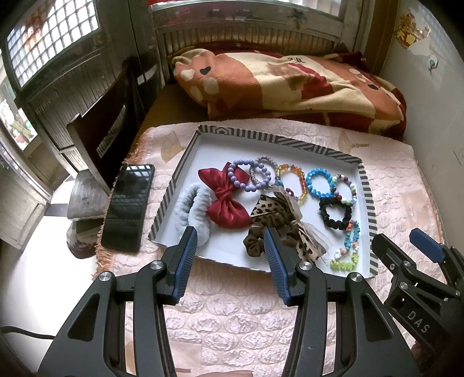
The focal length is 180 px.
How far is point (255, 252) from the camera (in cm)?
20.9
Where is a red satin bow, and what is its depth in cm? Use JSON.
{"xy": [224, 211], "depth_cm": 24.5}
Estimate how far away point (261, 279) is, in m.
0.212
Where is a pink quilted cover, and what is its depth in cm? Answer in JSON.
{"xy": [231, 321], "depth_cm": 18.2}
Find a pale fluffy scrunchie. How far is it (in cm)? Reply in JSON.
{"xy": [192, 204], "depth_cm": 22.7}
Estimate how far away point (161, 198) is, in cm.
27.5
